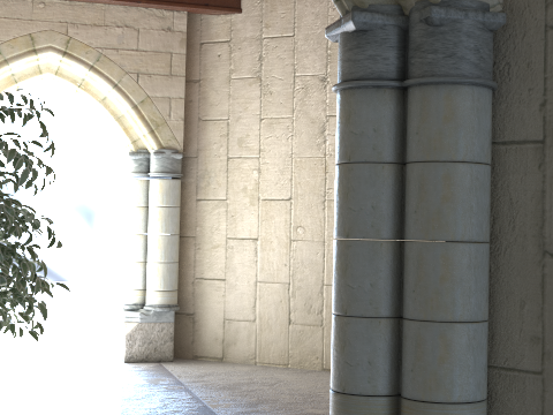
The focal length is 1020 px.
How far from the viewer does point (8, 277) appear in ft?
13.1

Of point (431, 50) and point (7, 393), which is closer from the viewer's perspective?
point (431, 50)

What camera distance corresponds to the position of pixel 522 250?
9.87ft

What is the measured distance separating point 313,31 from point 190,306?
2544mm

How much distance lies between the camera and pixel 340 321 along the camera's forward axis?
10.2 feet

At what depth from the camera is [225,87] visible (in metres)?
8.70

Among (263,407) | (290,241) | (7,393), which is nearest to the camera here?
(263,407)

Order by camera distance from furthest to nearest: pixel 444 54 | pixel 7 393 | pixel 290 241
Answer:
pixel 290 241 > pixel 7 393 > pixel 444 54

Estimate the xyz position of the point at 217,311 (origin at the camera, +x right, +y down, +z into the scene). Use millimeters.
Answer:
(-495, 877, 8653)

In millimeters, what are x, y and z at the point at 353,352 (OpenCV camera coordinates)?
(231, 433, 3055)

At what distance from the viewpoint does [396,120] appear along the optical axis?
306 cm

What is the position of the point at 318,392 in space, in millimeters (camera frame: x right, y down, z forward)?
(290, 1265, 6994)

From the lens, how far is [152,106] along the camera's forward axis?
8578mm

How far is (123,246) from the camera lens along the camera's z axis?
10351 mm

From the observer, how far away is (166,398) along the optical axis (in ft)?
21.8

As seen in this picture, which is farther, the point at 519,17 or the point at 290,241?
the point at 290,241

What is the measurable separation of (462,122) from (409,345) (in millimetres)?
669

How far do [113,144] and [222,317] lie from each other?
8.53 feet

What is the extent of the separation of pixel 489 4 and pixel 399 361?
43.3 inches

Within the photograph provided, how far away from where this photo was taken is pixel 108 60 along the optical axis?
849 cm

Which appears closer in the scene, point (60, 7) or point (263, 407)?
point (263, 407)

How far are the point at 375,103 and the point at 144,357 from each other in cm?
582

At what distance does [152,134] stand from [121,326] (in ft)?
5.40
